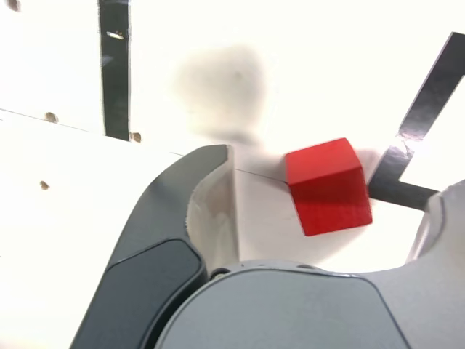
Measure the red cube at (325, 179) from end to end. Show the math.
Actual size ≈ 5.5 cm
Edges: (316, 144), (339, 230)
Size in pixels = √((339 - 316)² + (230 - 144)²) = 89 px
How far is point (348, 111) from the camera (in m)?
0.171
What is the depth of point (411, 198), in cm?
19.5
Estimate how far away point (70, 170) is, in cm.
22.5
